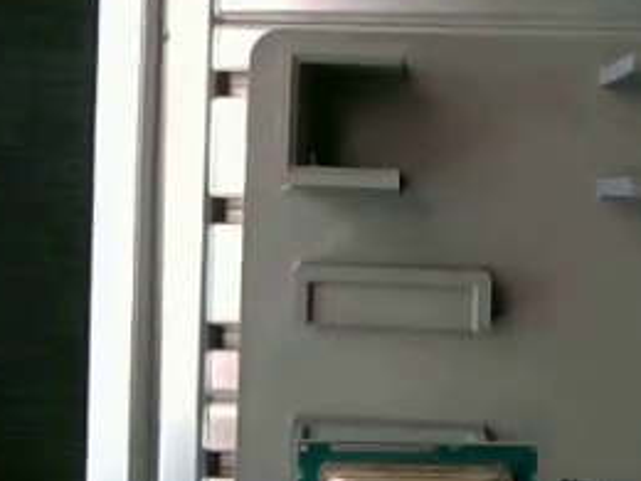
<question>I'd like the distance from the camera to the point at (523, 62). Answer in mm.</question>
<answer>Its depth is about 295 mm.</answer>
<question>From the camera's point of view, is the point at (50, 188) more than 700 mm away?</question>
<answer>Yes</answer>
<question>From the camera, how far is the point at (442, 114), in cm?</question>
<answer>It's about 29.8 cm away.</answer>
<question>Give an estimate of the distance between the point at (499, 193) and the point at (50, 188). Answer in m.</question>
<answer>~0.967 m</answer>
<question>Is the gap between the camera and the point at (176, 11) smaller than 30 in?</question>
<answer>Yes</answer>
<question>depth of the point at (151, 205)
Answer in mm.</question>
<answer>Roughly 318 mm.</answer>
